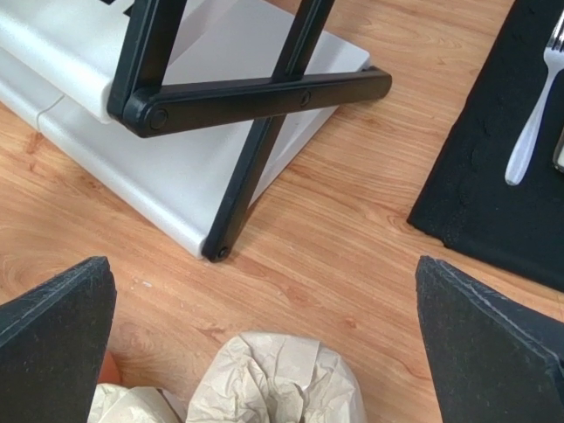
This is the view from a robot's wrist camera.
left or right for the bottom tier
Hmm, left.
Is the bottom tier beyond where the jaws end up after a 120 millimetres advance along their pointing direction?
Yes.
